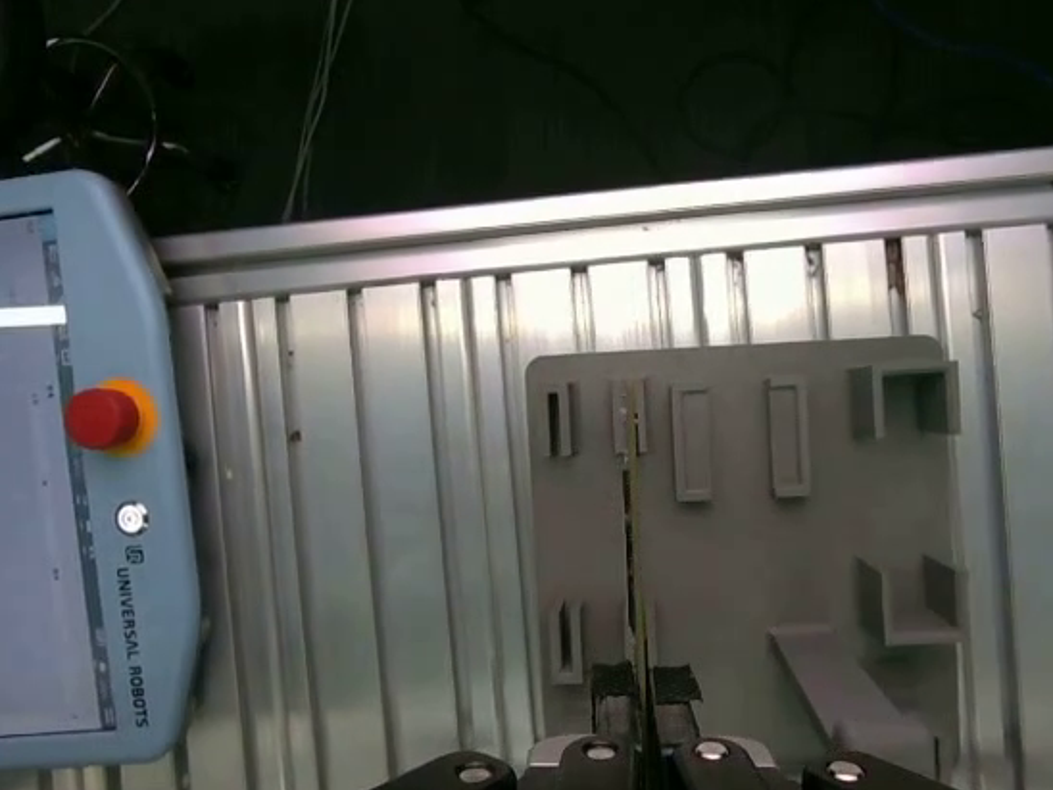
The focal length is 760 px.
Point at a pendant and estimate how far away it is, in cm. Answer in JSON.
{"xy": [60, 512], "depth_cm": 37.7}
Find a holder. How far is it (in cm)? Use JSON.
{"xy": [750, 550], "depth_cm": 37.9}
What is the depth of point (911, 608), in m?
0.366
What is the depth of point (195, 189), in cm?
125.5
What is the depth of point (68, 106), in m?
1.191
